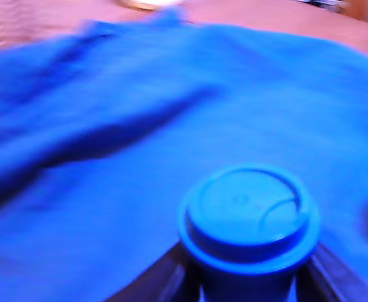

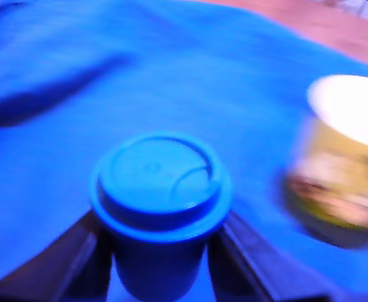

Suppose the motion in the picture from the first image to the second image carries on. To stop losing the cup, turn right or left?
Left.
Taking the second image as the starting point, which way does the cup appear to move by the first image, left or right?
Right.
